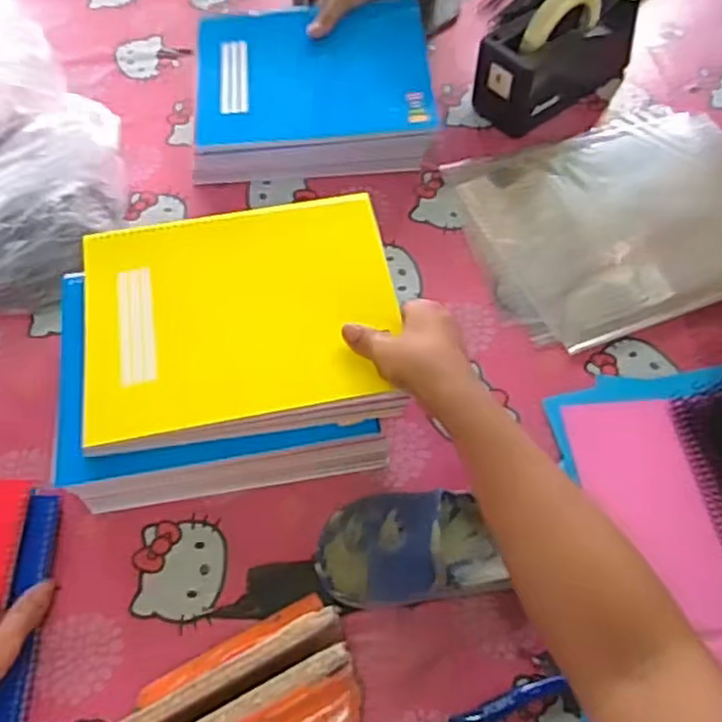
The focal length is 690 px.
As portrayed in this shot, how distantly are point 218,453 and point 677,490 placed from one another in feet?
1.259

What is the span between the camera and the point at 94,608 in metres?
0.537

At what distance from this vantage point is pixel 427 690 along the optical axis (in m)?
0.508

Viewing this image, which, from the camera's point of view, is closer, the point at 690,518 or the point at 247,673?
the point at 247,673

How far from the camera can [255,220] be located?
0.614 m

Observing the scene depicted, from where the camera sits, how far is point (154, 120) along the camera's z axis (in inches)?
31.82

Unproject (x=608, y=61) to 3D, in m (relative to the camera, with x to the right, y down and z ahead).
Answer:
(0.302, -0.367, 0.850)

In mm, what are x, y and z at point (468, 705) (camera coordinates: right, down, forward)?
(77, 249, 501)

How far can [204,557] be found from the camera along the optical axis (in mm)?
555

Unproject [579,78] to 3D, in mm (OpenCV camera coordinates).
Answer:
(256, -330, 814)

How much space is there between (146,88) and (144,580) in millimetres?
591

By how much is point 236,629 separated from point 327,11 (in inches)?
25.54

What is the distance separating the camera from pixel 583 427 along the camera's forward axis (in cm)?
61.4

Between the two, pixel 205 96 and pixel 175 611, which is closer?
pixel 175 611

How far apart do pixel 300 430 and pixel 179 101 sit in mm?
489

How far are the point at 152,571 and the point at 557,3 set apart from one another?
27.08 inches

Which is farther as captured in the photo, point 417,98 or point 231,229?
point 417,98

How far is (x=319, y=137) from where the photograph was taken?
73.4 centimetres

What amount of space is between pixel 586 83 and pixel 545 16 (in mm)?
123

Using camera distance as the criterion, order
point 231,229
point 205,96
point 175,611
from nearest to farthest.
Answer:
point 175,611 → point 231,229 → point 205,96

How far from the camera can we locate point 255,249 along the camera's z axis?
0.602 m

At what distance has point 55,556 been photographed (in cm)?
55.4

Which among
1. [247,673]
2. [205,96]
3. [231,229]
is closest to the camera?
[247,673]
